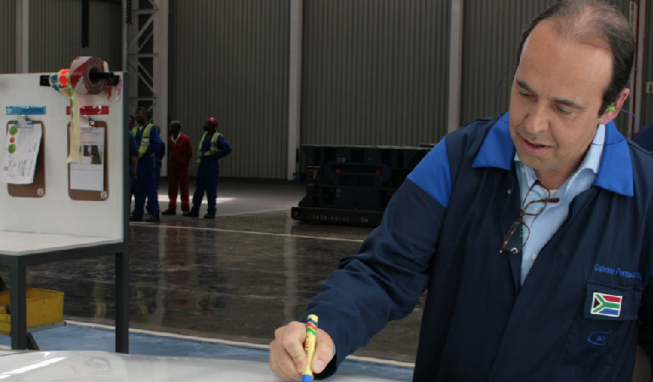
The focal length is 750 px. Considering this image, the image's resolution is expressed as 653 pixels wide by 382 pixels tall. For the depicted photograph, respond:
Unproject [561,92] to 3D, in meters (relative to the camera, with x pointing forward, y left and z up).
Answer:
(1.19, -0.37, 0.15)

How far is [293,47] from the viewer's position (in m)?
17.8

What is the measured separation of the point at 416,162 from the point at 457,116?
617 cm

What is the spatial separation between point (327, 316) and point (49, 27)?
17.7 metres

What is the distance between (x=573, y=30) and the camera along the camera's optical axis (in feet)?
3.89

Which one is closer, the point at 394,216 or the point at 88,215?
the point at 394,216

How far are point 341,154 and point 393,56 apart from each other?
273 inches

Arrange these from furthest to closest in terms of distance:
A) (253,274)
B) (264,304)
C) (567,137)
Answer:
(253,274)
(264,304)
(567,137)

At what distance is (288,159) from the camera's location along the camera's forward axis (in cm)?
1831

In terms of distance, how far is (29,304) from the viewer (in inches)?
140

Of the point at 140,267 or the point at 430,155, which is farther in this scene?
the point at 140,267

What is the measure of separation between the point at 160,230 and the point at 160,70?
10.1 m

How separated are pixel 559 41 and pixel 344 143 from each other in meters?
16.7

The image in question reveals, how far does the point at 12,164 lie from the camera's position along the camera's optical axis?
378cm

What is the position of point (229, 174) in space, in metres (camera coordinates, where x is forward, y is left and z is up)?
(19.34, 2.51, 0.42)

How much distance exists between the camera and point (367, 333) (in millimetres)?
1326

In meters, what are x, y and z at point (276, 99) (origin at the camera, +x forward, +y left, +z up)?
(18.41, 1.21, 2.23)

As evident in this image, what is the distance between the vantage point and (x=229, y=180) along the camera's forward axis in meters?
18.7

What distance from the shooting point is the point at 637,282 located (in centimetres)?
132

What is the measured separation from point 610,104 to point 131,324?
4121 millimetres

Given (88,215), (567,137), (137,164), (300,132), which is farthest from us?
(300,132)

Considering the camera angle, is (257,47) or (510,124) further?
(257,47)

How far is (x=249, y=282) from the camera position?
20.7 feet
